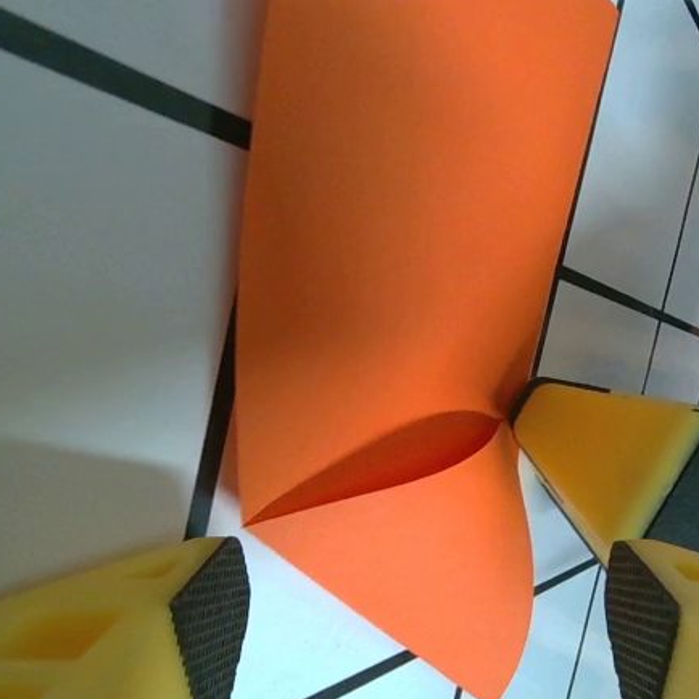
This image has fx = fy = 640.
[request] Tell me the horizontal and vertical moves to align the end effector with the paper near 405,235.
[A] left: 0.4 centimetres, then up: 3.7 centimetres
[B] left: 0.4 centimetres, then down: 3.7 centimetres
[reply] A
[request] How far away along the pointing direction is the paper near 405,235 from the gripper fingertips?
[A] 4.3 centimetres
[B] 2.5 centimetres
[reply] A
